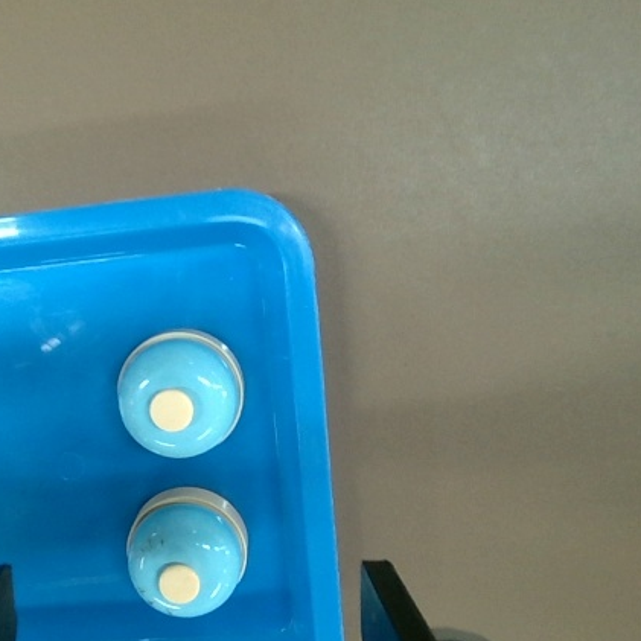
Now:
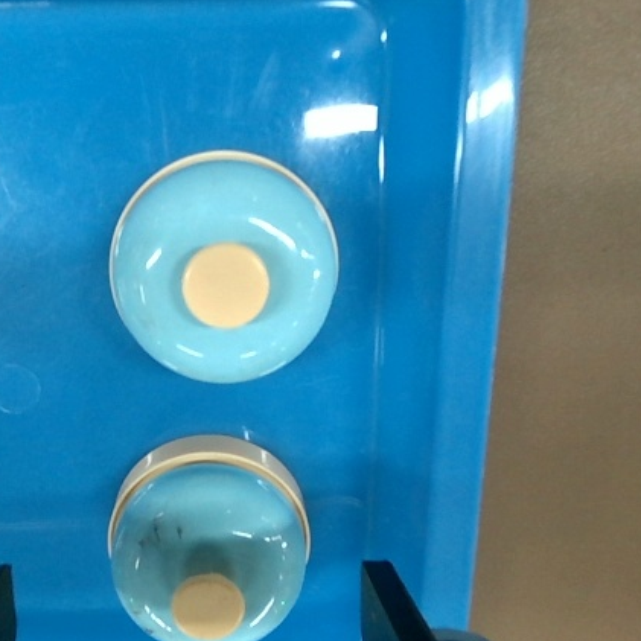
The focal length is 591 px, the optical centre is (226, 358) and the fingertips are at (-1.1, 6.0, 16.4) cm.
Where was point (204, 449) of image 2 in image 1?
[178, 495]
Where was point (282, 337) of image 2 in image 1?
[206, 433]
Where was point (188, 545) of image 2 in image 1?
[167, 550]
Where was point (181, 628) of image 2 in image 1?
[165, 597]
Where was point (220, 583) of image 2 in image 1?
[185, 571]
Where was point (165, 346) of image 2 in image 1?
[148, 441]
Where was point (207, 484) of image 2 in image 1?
[179, 515]
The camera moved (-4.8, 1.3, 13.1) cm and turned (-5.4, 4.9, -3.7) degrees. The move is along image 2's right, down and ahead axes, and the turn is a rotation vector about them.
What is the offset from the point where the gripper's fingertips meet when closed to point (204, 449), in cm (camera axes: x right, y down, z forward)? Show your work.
Same point in image 1: (178, 495)
Lens distortion: small
Corrected for the turn = (178, 495) rotated by (5.4, -4.9, 3.7) degrees = (121, 434)
Parallax in x = 121 − 204 = -83 px
Pixels from centre = 121 − 226 = -105 px
Depth = (focal length × move right − pixels from centre × move ahead) ÷ parallax = (591 × (-4.8) − (-105) × 13.1) ÷ (-83) = (-2836.8 − (-1375.5)) ÷ (-83) = -1461.3 ÷ (-83) = 17.6 cm
Right of the camera = (x − centre x) × depth ÷ focal length = (204 − 226) × 17.6 ÷ 591 = -0.7 cm
Down from the camera = (y − centre y) × depth ÷ focal length = (449 − 358) × 17.6 ÷ 591 = 2.7 cm
From the fingertips = (right, down, depth) − fingertips = (-0.7, 2.7, 17.6) − (-1.1, 6.0, 16.4) = (0.4, -3.3, 1.2) cm
Between the fingers? no
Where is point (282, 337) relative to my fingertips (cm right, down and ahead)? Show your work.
Same point in image 1: (206, 433)
Lens distortion: small
Corrected for the turn = (206, 433) rotated by (5.4, -4.9, 3.7) degrees = (152, 374)
Parallax in x = 152 − 282 = -130 px
Pixels from centre = 152 − 226 = -74 px
Depth = (focal length × move right − pixels from centre × move ahead) ÷ parallax = (591 × (-4.8) − (-74) × 13.1) ÷ (-130) = (-2836.8 − (-969.4)) ÷ (-130) = -1867.4 ÷ (-130) = 14.4 cm
Right of the camera = (x − centre x) × depth ÷ focal length = (282 − 226) × 14.4 ÷ 591 = 1.4 cm
Down from the camera = (y − centre y) × depth ÷ focal length = (337 − 358) × 14.4 ÷ 591 = -0.5 cm
From the fingertips = (right, down, depth) − fingertips = (1.4, -0.5, 14.4) − (-1.1, 6.0, 16.4) = (2.5, -6.5, -2.0) cm
Between the fingers? no
